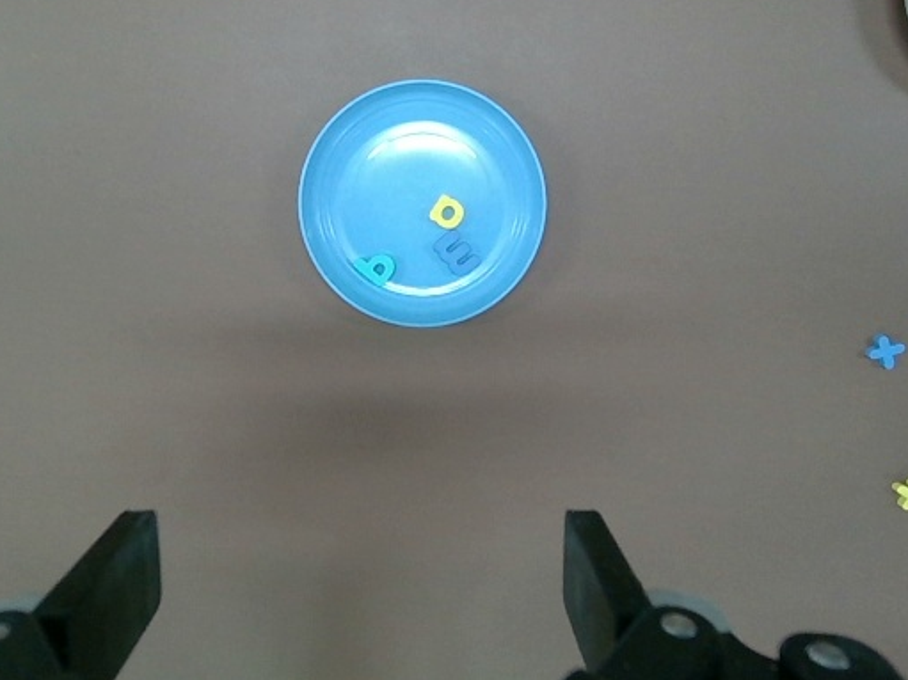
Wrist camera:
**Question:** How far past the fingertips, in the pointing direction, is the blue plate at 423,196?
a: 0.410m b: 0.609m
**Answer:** a: 0.410m

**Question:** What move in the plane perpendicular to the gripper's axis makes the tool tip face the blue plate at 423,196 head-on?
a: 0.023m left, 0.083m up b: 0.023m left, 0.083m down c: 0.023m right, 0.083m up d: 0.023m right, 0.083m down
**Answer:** c: 0.023m right, 0.083m up

